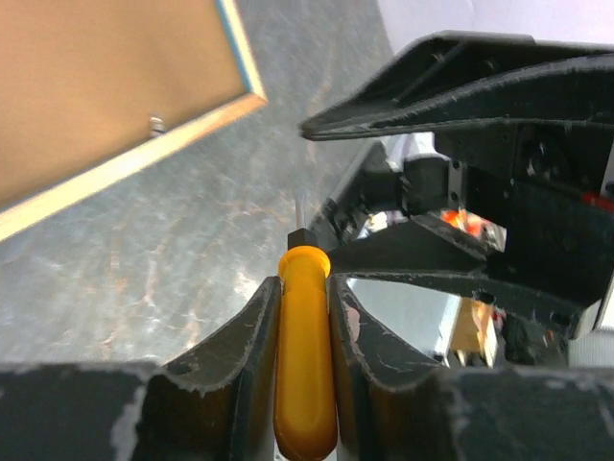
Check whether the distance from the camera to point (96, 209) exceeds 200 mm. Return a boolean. true
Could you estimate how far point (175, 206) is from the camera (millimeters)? 363 mm
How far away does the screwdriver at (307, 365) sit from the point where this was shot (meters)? 0.106 m
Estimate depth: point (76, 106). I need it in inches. 11.4 in
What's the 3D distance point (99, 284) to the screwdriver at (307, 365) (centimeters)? 25.4 cm
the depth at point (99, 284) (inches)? 12.1 in
